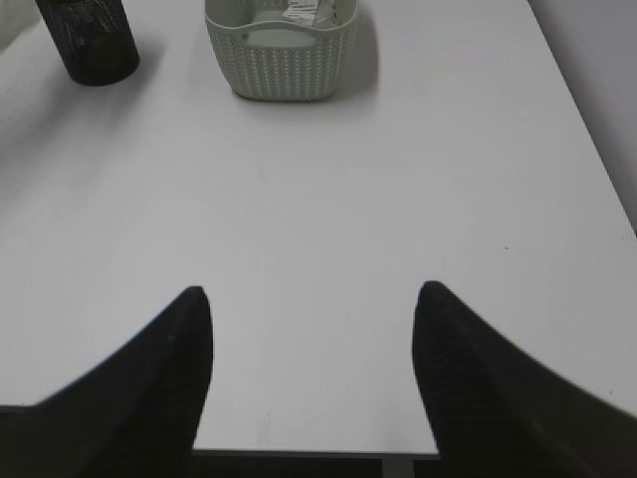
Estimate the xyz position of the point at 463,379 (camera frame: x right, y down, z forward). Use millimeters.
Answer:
(26, 29, 90)

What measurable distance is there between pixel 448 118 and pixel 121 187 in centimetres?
32.0

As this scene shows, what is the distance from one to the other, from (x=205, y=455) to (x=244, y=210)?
0.193 m

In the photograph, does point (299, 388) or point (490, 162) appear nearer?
point (299, 388)

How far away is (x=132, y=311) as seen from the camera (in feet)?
1.195

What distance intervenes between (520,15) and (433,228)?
0.356 metres

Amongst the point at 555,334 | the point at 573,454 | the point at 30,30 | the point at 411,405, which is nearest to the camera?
the point at 573,454

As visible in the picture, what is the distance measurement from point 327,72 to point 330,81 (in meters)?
0.014

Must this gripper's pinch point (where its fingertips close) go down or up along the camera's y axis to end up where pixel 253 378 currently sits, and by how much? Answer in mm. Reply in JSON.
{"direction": "down", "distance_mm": 82}

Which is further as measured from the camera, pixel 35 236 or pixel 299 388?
pixel 35 236

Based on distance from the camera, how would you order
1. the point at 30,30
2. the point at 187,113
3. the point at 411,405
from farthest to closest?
the point at 30,30
the point at 187,113
the point at 411,405

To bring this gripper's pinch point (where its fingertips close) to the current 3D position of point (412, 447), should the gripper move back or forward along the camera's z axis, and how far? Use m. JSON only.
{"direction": "forward", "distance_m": 0.185}

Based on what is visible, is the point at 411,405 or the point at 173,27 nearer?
the point at 411,405

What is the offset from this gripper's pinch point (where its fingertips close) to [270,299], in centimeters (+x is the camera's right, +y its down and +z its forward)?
(-3.7, 3.4, 24.8)

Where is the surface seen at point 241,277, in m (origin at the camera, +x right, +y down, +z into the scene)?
(-0.062, 0.044, 0.381)

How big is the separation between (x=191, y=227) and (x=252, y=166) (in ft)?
0.274

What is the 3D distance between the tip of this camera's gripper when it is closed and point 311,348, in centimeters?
23.3

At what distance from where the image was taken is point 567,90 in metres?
0.519

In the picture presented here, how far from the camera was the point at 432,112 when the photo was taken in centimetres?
49.8

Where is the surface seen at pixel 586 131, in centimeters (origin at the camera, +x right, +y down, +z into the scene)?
(25.9, -8.7, 48.0)

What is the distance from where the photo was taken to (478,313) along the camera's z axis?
1.187 feet

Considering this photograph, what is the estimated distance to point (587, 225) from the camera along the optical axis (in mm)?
410

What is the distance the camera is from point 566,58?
554mm

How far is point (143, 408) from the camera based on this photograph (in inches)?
3.02

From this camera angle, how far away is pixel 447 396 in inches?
3.89

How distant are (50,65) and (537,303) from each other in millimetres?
550

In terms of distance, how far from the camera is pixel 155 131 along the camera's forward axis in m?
0.484
